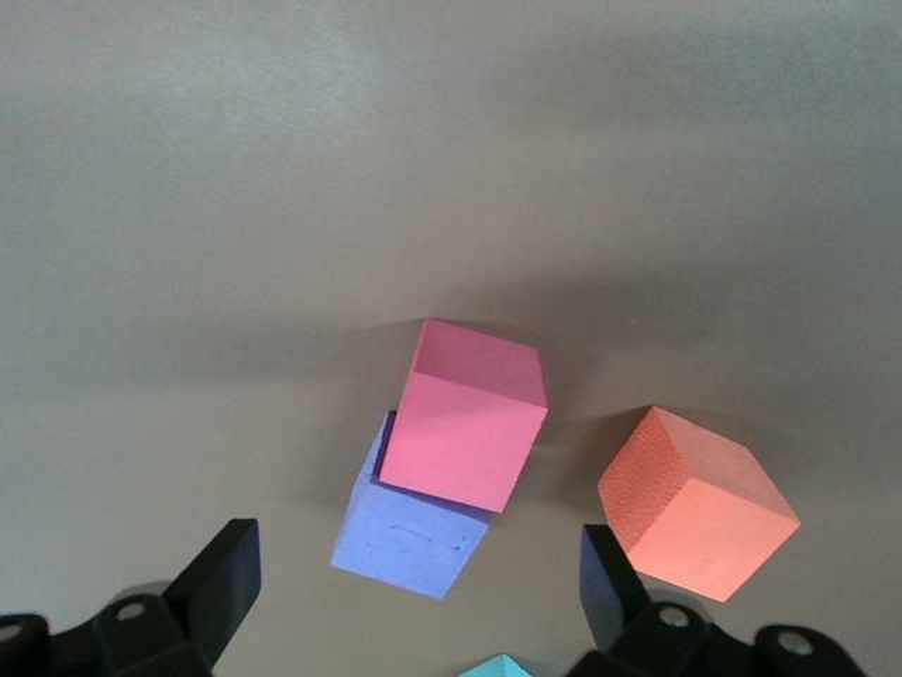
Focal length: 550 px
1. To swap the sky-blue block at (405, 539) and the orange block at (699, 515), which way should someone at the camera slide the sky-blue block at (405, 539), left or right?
right
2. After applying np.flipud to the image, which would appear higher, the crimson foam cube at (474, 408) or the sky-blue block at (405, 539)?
the sky-blue block
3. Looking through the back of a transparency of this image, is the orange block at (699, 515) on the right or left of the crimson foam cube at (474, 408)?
left
